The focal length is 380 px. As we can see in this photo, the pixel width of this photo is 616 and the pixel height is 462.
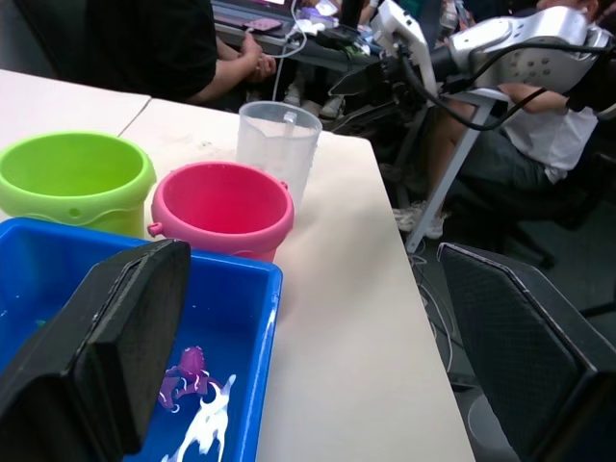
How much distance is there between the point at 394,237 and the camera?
0.435 m

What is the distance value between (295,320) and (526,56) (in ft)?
1.008

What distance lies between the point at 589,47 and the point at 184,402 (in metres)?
0.412

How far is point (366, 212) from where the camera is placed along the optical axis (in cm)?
46.3

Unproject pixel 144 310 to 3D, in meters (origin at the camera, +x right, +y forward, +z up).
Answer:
(-0.027, 0.065, -0.013)

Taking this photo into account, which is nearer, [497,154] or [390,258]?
[390,258]

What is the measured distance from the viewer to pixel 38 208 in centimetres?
24.1

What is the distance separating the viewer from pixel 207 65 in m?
0.878

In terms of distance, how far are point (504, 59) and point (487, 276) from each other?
0.340 meters

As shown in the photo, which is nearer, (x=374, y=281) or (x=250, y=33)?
(x=374, y=281)

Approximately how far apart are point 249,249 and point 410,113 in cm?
20.9

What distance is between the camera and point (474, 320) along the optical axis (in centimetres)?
8.1

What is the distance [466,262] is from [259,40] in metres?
1.043

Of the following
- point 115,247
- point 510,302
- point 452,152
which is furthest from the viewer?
point 452,152

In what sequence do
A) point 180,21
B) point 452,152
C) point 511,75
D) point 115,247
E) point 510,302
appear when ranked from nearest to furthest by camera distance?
point 510,302 < point 115,247 < point 511,75 < point 180,21 < point 452,152

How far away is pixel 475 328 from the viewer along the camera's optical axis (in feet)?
0.266

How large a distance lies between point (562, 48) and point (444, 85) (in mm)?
96

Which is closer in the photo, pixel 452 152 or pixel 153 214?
pixel 153 214

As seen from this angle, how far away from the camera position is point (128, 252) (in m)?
0.076

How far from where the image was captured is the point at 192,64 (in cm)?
85.8

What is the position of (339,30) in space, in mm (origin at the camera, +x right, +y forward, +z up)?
(99, 1030, 564)

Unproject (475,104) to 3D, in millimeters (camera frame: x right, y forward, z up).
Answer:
(477, 1032, 361)

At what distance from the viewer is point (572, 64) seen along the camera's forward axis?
0.322 meters
